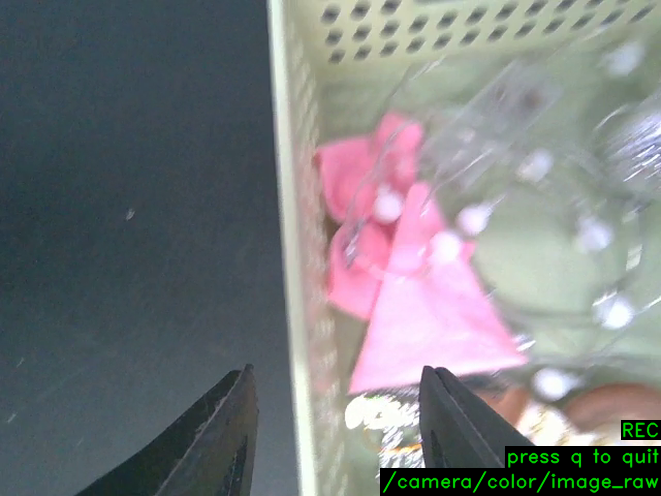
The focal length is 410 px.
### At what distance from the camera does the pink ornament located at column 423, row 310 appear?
20.9 cm

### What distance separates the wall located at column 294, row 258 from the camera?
15.1 cm

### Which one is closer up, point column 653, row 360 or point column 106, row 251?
point column 653, row 360

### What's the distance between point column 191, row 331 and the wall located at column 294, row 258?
11.7 cm

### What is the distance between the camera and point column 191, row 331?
23.6 cm

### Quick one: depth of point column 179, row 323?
23.8 cm

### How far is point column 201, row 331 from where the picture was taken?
23.5 cm

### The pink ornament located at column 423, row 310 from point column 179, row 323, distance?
14.1 cm

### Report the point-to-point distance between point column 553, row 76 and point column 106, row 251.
28.7 cm

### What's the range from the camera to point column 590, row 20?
21.0 cm

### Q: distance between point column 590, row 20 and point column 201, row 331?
27.1 cm

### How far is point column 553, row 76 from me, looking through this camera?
22.9 cm

